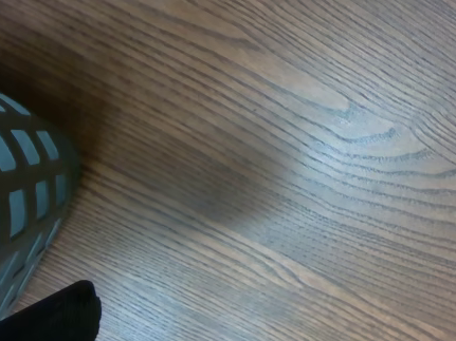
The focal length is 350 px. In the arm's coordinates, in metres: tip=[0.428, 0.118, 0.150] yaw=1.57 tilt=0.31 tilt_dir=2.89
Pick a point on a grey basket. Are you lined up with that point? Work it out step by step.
Grey basket: pixel (1, 156)
Where the gripper would land: (248, 193)
Gap right in the picture: about -0.102 m
Gap up in the picture: about 0.035 m
Picture right, in the arm's axes = (cos(yaw), sin(yaw)) = (cos(1.57), sin(1.57)) = (0.001, 1.000)
Picture up, in the arm's axes = (-sin(yaw), cos(yaw)) = (-1.000, 0.001)
Move = gap right * picture right + gap up * picture up = -0.102 * (0.001, 1.000) + 0.035 * (-1.000, 0.001) = (-0.035, -0.102) m
New position = tip + move = (0.428, 0.118) + (-0.035, -0.102) = (0.393, 0.016) m
Length of the move = sqrt((-0.035)^2 + (-0.102)^2) = 0.108 m
Lined up (within 0.02 m)? 0.108 >= 0.02, so no
